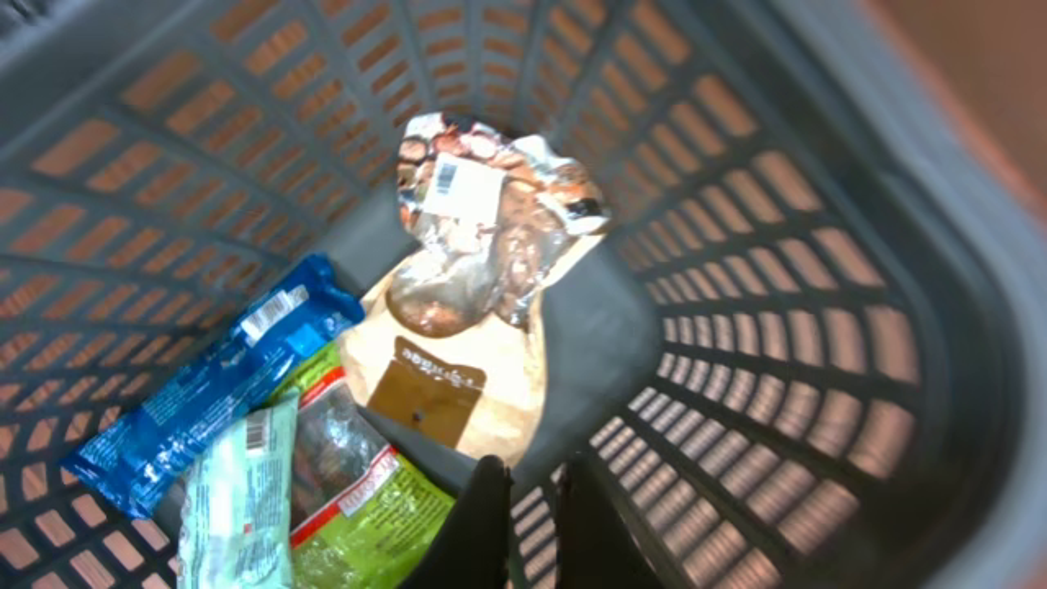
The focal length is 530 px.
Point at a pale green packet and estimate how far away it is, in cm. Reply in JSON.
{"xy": [234, 542], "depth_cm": 32.2}
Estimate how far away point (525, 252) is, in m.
0.35
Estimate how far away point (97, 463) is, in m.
0.33
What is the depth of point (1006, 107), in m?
0.43
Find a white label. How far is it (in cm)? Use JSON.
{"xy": [463, 195], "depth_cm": 34.8}
